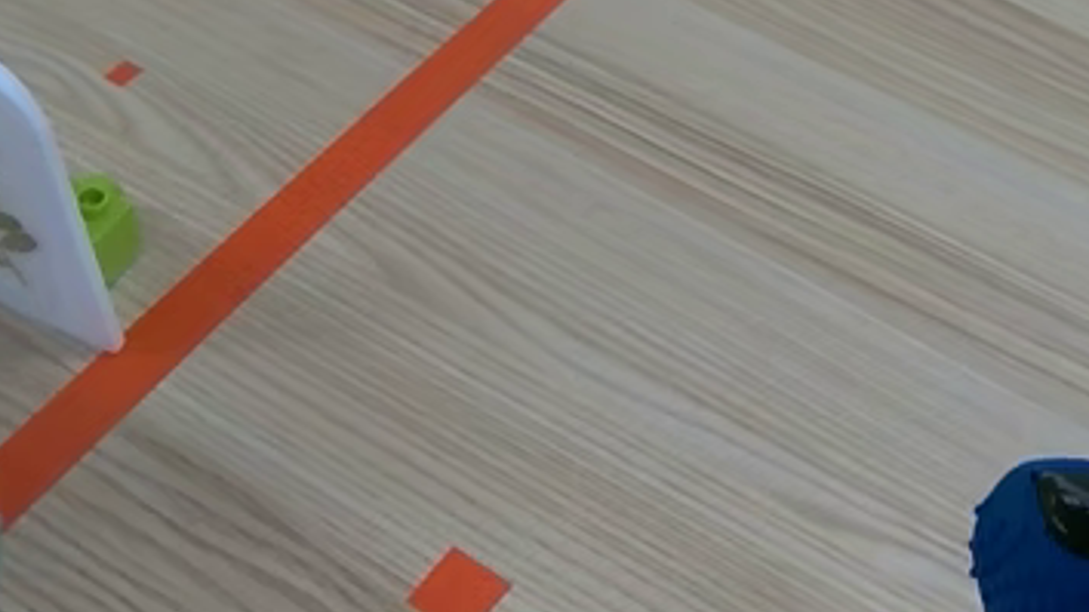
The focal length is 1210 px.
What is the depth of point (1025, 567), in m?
0.10
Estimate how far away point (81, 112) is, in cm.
38.5
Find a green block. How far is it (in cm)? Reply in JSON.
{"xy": [121, 222], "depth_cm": 34.6}
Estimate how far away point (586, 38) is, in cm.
42.5
